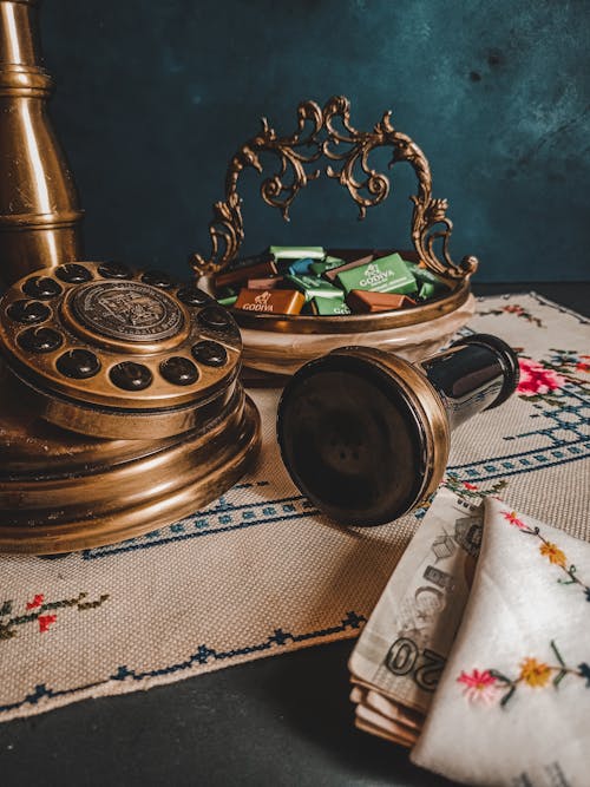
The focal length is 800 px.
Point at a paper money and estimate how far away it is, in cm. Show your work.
Position in the image: (419, 611)
Opposite edges: (374, 725), (461, 500)
Apparent span = √((461 - 374)² + (725 - 500)²) = 241 px
Real span ≈ 10.1 cm
Distance = focal length × real span / apparent span = 800 × 10.1 / 241 = 33.5 cm
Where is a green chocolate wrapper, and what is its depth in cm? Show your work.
Position in the image: (380, 276)
Opposite edges: (336, 279), (413, 275)
Apparent span = √((413 - 336)² + (279 - 275)²) = 77 px
Real span ≈ 5.3 cm
Distance = focal length × real span / apparent span = 800 × 5.3 / 77 = 55.1 cm
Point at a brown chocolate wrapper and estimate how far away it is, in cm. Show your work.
Position in the image: (377, 301)
Opposite edges: (346, 301), (414, 302)
Apparent span = √((414 - 346)² + (302 - 301)²) = 68 px
Real span ≈ 4.4 cm
Distance = focal length × real span / apparent span = 800 × 4.4 / 68 = 51.8 cm
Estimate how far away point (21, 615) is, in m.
0.364
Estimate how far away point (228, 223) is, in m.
0.557
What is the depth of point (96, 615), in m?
0.365
